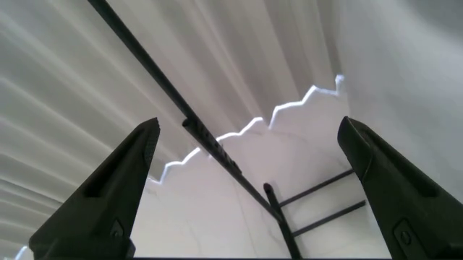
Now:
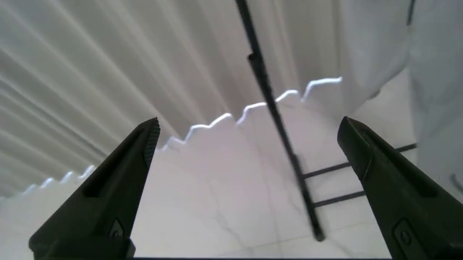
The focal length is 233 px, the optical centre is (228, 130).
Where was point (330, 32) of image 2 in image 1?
[284, 60]
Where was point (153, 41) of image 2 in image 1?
[109, 92]
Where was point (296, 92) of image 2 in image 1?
[262, 119]
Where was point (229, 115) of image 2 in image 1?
[200, 149]
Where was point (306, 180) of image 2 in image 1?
[282, 208]
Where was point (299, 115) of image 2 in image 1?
[268, 141]
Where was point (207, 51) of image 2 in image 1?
[167, 94]
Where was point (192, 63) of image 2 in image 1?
[153, 107]
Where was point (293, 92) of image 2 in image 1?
[259, 119]
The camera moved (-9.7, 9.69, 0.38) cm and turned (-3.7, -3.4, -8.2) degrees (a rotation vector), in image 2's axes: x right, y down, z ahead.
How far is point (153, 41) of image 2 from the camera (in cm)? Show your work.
Same point in image 1: (109, 92)
Lens distortion: small
Corrected for the turn = (109, 92) rotated by (3.7, 3.4, 8.2) degrees = (132, 62)
Disparity in x = 132 - 153 = -21 px
Pixels from centre = 132 - 228 = -96 px
Depth = (focal length * move right - pixels from centre * move ahead) / disparity = (233 * (-9.7) - (-96) * 0.38) / (-21) = (-2260.1 - (-36.48)) / (-21) = -2223.62 / (-21) = 105.9 cm
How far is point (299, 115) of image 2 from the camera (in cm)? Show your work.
Same point in image 1: (268, 141)
Lens distortion: small
Corrected for the turn = (268, 141) rotated by (3.7, 3.4, 8.2) degrees = (281, 133)
Disparity in x = 281 - 299 = -18 px
Pixels from centre = 281 - 228 = 53 px
Depth = (focal length * move right - pixels from centre * move ahead) / disparity = (233 * (-9.7) - 53 * 0.38) / (-18) = (-2260.1 - 20.14) / (-18) = -2280.24 / (-18) = 126.7 cm
